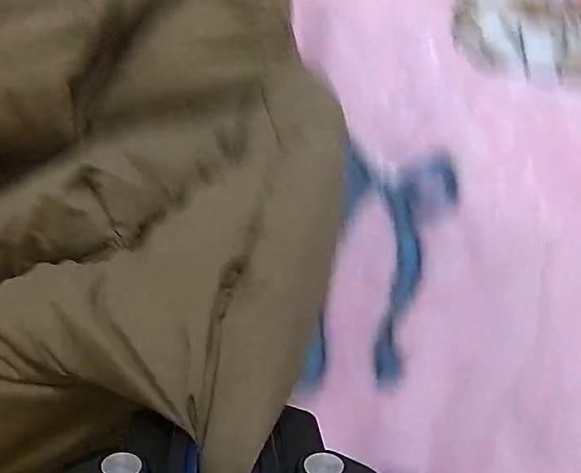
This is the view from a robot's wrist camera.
Q: Depth reading at the point at (543, 164) (mm)? Roughly is fine. Just the number.
A: 359
Q: Depth check: is the point at (6, 12) in front of the point at (421, 71) from the camera's point of view?
A: yes
Q: Work out how far the point at (506, 155) is from the camera's viewpoint. I need it in mm. Roughly is fine. Just the number.
A: 366
Q: Give me the range from the camera to the point at (126, 38). I need it in mm. Roughly is fine. Just the number.
A: 346
Q: From the camera, how far is the point at (484, 132) (mm)? Roughly is fine. Just the number.
A: 377
